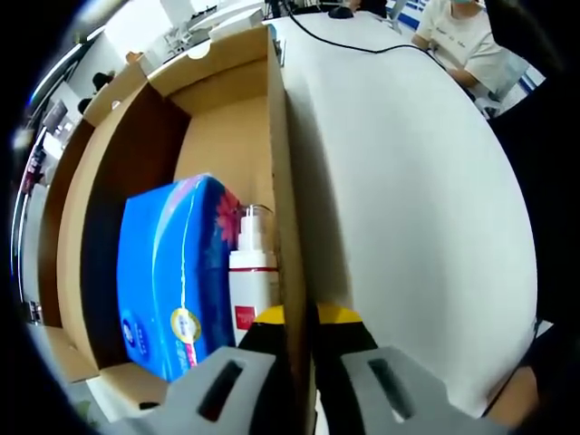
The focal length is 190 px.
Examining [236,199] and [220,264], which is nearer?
[220,264]

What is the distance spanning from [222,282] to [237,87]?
0.210 m

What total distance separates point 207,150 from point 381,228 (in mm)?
186

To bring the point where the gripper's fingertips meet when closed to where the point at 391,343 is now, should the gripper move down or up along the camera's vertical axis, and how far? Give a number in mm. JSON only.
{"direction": "down", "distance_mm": 43}

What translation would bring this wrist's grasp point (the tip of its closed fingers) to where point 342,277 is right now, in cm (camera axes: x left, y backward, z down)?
(-3.3, -0.5, -0.9)

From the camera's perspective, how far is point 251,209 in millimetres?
123

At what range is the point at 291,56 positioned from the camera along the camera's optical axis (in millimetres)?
227

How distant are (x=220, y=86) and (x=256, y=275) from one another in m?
0.211

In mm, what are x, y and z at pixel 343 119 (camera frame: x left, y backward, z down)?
(-44, -171, -101)

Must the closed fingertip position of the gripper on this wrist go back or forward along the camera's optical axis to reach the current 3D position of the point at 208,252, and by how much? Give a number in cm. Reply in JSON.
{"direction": "back", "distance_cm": 2.5}

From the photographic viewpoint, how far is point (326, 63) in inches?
8.24

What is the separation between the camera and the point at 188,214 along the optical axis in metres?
0.096

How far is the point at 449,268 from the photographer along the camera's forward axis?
0.118 meters

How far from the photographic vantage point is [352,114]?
172 millimetres

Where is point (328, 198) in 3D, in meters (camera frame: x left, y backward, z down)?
(-0.023, -0.148, -0.017)

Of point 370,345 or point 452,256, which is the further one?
point 452,256

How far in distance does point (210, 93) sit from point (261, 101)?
0.066 meters

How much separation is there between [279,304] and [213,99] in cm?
23.8

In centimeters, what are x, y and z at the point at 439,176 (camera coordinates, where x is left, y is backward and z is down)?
(-13.2, -14.1, -4.1)

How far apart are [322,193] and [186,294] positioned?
0.119m

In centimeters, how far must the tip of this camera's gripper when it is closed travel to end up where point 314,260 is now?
2.7

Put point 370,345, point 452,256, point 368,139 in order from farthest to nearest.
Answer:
point 368,139, point 452,256, point 370,345

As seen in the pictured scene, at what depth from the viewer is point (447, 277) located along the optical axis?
0.116 m

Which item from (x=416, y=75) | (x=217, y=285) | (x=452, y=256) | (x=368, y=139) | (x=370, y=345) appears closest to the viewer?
(x=370, y=345)

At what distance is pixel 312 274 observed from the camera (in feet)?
0.435

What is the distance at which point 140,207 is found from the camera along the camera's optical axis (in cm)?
10.3
